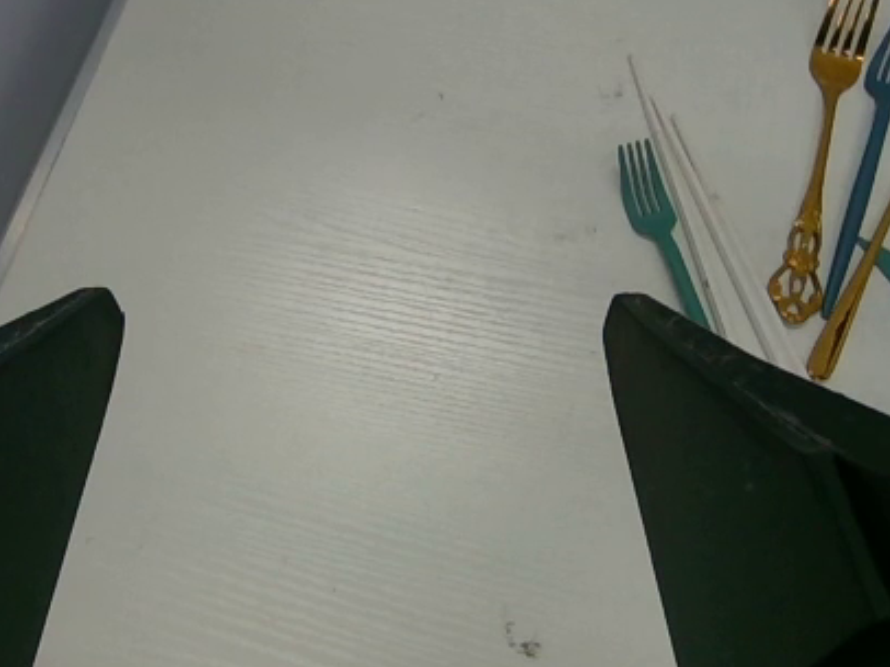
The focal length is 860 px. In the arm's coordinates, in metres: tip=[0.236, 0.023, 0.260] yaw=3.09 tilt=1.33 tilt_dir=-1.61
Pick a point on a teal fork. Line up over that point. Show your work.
Teal fork: pixel (658, 220)
Spot straight below the gripper: (403, 499)
Gap right in the picture: about 0.127 m
Gap up in the picture: about 0.133 m
Picture right, in the arm's axes = (cos(yaw), sin(yaw)) = (cos(3.09), sin(3.09)) = (-0.999, 0.052)
Picture up, in the arm's axes = (-sin(yaw), cos(yaw)) = (-0.052, -0.999)
Move = gap right * picture right + gap up * picture up = 0.127 * (-0.999, 0.052) + 0.133 * (-0.052, -0.999) = (-0.134, -0.126) m
Target = tip + move = (0.236, 0.023) + (-0.134, -0.126) = (0.102, -0.103) m
Distance to move = sqrt((-0.134)^2 + (-0.126)^2) = 0.184 m
Lined up already (within 0.02 m)? 0.184 >= 0.02, so no
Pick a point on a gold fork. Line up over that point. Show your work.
Gold fork: pixel (827, 145)
Spot straight below the gripper: (403, 499)
Gap right in the picture: about 0.218 m
Gap up in the picture: about 0.173 m
Picture right, in the arm's axes = (cos(yaw), sin(yaw)) = (cos(3.09), sin(3.09)) = (-0.999, 0.052)
Picture up, in the arm's axes = (-sin(yaw), cos(yaw)) = (-0.052, -0.999)
Move = gap right * picture right + gap up * picture up = 0.218 * (-0.999, 0.052) + 0.173 * (-0.052, -0.999) = (-0.227, -0.161) m
Target = tip + move = (0.236, 0.023) + (-0.227, -0.161) = (0.009, -0.138) m
Distance to move = sqrt((-0.227)^2 + (-0.161)^2) = 0.278 m
Lined up already (within 0.02 m)? 0.278 >= 0.02, so no
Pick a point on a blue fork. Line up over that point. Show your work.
Blue fork: pixel (873, 145)
Spot straight below the gripper: (403, 499)
Gap right in the picture: about 0.241 m
Gap up in the picture: about 0.173 m
Picture right, in the arm's axes = (cos(yaw), sin(yaw)) = (cos(3.09), sin(3.09)) = (-0.999, 0.052)
Picture up, in the arm's axes = (-sin(yaw), cos(yaw)) = (-0.052, -0.999)
Move = gap right * picture right + gap up * picture up = 0.241 * (-0.999, 0.052) + 0.173 * (-0.052, -0.999) = (-0.250, -0.160) m
Target = tip + move = (0.236, 0.023) + (-0.250, -0.160) = (-0.014, -0.137) m
Distance to move = sqrt((-0.250)^2 + (-0.160)^2) = 0.297 m
Lined up already (within 0.02 m)? 0.297 >= 0.02, so no
